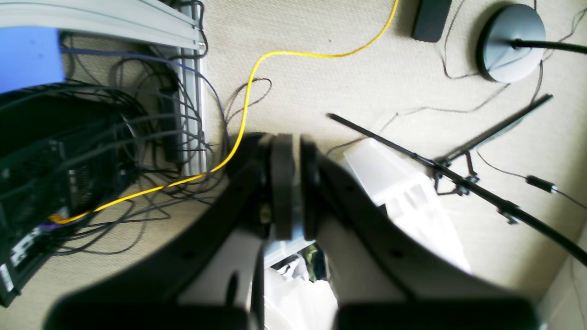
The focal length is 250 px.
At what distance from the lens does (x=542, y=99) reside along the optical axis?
0.776 meters

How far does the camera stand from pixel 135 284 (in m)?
0.051

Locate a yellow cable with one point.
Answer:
(248,87)

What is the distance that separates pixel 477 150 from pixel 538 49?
1.032 ft

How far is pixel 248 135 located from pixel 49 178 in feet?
1.480

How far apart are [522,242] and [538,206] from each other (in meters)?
0.156

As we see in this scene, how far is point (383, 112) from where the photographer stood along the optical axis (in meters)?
0.773

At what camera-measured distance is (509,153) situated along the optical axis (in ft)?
2.764

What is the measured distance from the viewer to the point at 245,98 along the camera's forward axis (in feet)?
2.380

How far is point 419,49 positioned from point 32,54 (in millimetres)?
789

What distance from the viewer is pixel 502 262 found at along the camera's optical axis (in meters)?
1.024

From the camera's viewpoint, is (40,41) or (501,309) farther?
(40,41)

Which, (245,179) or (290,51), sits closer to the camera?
(245,179)

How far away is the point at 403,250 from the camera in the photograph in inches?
2.37

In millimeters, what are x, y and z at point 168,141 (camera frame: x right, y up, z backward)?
(-359, 69, -716)

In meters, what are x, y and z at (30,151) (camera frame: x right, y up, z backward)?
(-0.431, 0.023, -0.404)

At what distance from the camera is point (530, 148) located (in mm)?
842

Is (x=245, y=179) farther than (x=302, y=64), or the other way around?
(x=302, y=64)
